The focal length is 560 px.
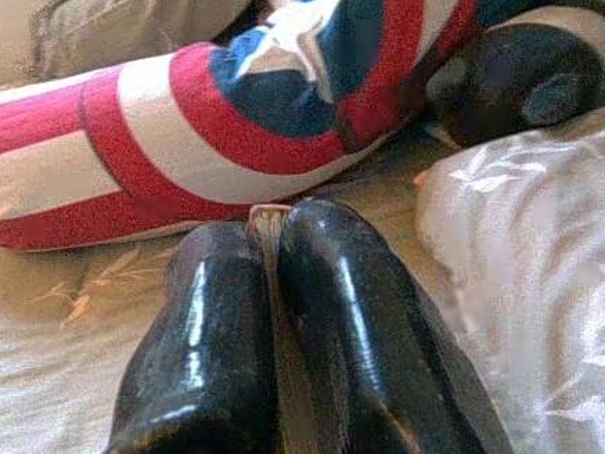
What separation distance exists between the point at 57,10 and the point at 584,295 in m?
1.087

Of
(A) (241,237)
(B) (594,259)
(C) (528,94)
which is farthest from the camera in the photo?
(C) (528,94)

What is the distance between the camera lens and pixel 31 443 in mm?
481

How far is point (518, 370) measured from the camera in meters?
0.427

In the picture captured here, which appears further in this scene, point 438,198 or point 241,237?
point 438,198

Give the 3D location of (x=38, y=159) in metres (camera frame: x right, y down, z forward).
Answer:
(-0.294, -0.074, 0.594)

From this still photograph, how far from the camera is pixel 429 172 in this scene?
0.605 meters

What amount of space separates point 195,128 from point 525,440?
42.0 cm

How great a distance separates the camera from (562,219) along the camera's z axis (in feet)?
1.528

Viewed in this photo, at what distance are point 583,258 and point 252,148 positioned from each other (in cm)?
33.1

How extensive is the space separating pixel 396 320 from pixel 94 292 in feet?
2.073

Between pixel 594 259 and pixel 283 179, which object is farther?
pixel 283 179

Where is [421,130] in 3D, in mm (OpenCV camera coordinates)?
(157, -127, 759)

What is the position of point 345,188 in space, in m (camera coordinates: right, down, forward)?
(0.051, -0.046, 0.697)

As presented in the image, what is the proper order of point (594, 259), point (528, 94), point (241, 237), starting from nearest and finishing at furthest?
1. point (241, 237)
2. point (594, 259)
3. point (528, 94)

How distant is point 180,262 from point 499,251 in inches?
17.33

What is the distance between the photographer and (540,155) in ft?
1.739

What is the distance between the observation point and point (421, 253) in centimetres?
59.5

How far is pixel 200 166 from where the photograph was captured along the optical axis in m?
0.595

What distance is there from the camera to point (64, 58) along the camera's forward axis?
3.594 ft

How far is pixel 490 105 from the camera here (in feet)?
1.928

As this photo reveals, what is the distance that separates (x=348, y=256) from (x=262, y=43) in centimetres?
58.4

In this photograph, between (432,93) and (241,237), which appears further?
(432,93)
